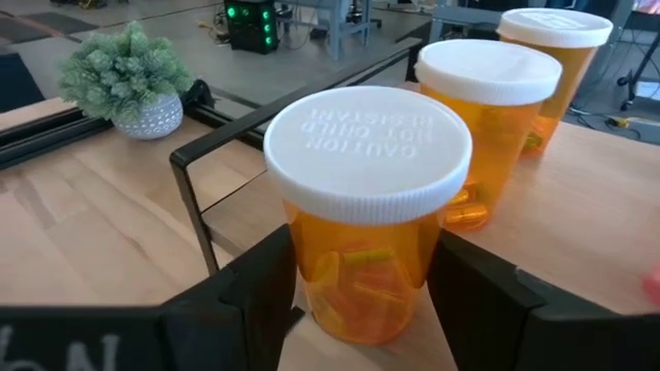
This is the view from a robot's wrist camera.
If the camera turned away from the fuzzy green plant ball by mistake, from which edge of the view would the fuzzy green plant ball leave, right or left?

left

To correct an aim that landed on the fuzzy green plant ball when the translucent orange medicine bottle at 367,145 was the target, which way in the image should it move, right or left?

right

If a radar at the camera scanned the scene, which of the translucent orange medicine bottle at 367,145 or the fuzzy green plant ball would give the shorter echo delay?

the translucent orange medicine bottle

